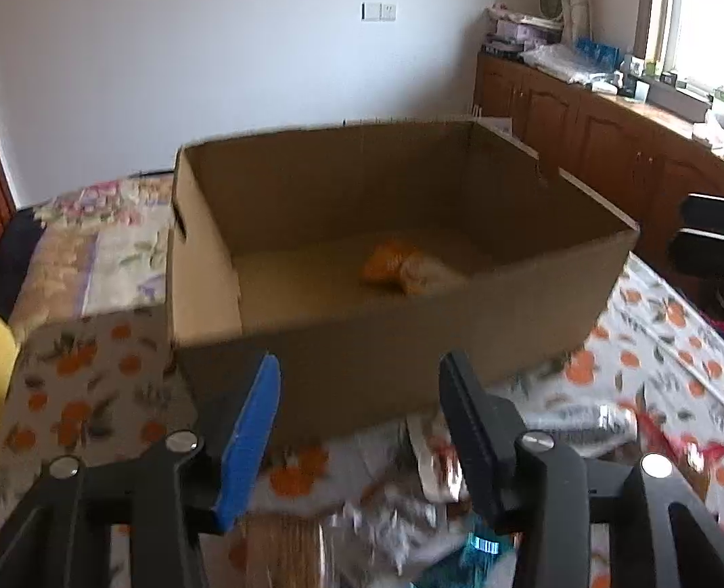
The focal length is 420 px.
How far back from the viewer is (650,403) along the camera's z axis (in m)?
0.279

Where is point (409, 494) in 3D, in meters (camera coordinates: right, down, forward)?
(0.027, 0.118, 0.223)

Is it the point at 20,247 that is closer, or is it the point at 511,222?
the point at 511,222

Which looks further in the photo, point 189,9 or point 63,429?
point 189,9

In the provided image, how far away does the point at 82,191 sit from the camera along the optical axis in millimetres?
981

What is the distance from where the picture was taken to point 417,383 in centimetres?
25.0

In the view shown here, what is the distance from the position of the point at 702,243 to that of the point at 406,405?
19.9cm

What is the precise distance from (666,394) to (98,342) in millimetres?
496

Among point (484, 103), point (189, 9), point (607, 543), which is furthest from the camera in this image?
point (484, 103)

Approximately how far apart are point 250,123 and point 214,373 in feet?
6.188

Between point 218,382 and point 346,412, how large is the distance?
0.087m

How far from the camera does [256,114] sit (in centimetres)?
178.4

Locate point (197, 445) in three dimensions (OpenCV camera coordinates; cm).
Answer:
(-3.3, 3.2, 7.7)

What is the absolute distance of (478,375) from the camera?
0.276m

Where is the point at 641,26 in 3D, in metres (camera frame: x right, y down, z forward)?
(1.277, -1.168, 1.263)

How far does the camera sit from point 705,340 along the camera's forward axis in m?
0.328

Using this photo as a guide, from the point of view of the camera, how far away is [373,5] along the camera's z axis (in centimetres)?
160.2

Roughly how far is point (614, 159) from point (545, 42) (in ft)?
2.679

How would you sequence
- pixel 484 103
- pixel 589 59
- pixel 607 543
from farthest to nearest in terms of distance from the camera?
pixel 484 103, pixel 589 59, pixel 607 543

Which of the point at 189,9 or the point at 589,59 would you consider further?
the point at 589,59

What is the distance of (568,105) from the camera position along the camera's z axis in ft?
4.838

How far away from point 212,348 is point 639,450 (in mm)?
275

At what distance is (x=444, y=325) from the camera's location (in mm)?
215
